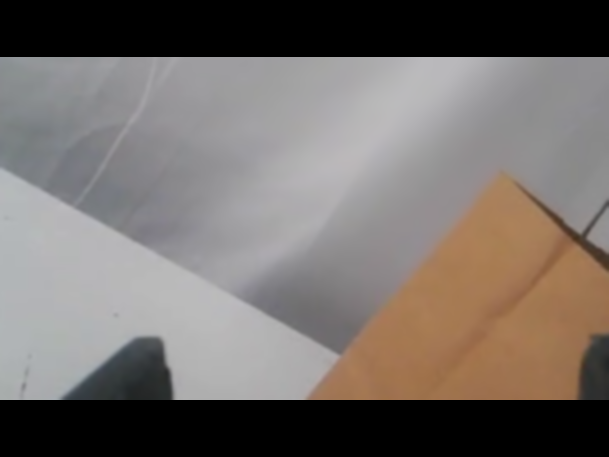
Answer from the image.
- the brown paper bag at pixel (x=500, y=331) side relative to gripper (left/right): right
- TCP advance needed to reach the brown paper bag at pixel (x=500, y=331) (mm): 218
